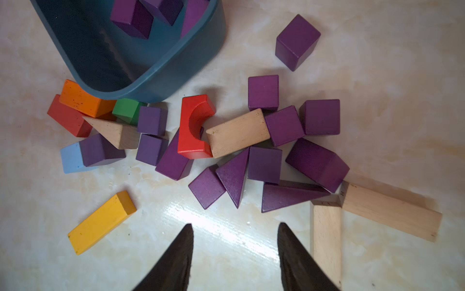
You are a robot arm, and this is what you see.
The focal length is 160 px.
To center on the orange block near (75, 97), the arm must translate left.
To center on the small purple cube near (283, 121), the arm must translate right.
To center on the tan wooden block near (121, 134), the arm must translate left.
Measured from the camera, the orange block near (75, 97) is 20cm away.
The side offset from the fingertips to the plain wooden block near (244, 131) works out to 1cm to the right.
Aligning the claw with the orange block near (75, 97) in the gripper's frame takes 19cm to the left and 4cm up.
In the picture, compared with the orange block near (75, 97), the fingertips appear lower.
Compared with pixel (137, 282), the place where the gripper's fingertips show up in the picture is higher.
